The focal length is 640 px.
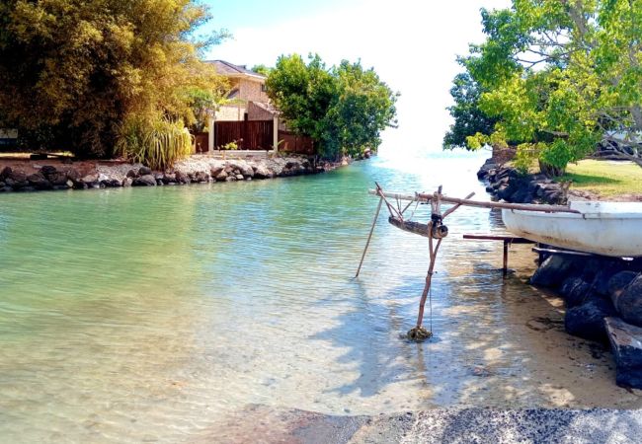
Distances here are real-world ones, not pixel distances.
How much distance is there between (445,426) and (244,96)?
154ft

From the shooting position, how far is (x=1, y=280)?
10281 millimetres

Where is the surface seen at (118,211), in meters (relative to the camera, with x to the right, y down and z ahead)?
(-6.15, -0.31, 19.34)

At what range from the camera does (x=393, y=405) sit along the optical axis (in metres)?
5.73

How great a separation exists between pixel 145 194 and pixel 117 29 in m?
7.03

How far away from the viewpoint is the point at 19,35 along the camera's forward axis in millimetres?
24922

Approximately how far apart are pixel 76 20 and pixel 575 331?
943 inches

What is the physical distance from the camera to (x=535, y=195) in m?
21.0

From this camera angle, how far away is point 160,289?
995 centimetres

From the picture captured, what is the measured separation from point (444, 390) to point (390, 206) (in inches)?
206

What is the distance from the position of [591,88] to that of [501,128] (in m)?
1.93

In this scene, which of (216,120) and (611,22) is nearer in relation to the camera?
(611,22)

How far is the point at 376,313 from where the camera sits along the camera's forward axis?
8.84 m

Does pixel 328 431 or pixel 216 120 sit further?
pixel 216 120

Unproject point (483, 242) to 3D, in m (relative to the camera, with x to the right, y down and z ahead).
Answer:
(3.82, 0.48, 15.02)

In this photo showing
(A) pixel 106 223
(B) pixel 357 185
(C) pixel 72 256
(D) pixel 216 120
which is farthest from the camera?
(D) pixel 216 120

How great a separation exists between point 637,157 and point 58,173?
22013 millimetres

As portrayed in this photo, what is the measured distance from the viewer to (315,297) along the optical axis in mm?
9578

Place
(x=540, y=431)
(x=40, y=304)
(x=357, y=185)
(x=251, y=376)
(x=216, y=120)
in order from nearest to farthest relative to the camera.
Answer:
(x=540, y=431), (x=251, y=376), (x=40, y=304), (x=357, y=185), (x=216, y=120)

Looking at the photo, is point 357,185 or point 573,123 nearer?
point 573,123

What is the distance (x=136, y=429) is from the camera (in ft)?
17.1

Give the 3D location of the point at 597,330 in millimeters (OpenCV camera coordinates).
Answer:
(3195, 1252, 7383)

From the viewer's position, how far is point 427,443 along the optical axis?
4.89 metres
